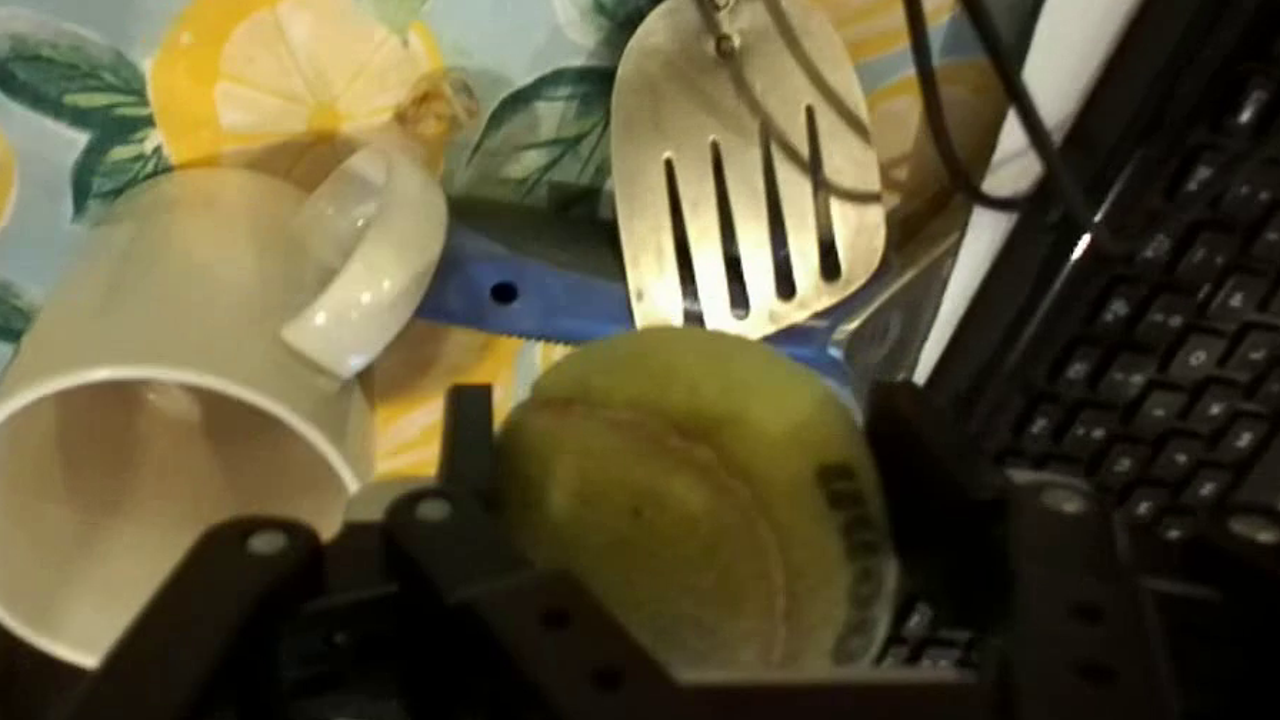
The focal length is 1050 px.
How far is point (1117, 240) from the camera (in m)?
0.269
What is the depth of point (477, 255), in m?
0.258
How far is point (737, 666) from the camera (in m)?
0.139
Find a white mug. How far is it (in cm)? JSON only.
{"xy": [175, 263], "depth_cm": 22.1}
